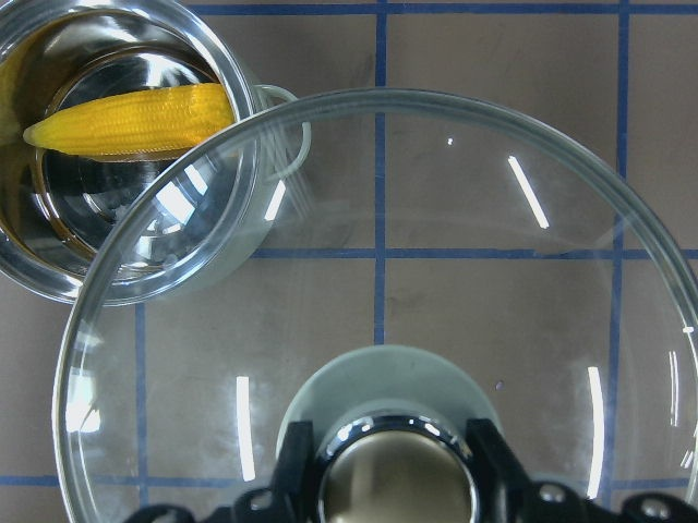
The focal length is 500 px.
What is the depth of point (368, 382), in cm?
15.9
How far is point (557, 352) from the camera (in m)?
0.498
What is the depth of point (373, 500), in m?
0.127
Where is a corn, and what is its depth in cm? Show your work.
Position in the image: (168, 119)
Edges: (124, 94), (132, 158)
Size in the image = √((132 − 124)² + (158 − 94)²) = 64 px
Real size ≈ 5.3 cm
Distance = focal length × real size / size in the image = 500 × 5.3 / 64 = 41.4 cm
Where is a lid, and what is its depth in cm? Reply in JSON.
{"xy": [442, 226], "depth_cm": 49.3}
